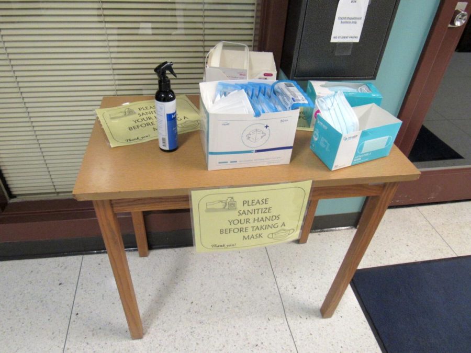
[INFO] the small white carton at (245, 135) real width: 20.9cm
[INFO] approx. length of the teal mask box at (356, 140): 22.3cm
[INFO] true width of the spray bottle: 4.6cm
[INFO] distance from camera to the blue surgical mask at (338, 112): 110.6cm
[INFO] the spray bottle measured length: 20.4cm
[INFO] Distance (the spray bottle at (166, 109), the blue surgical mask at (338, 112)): 41.1cm
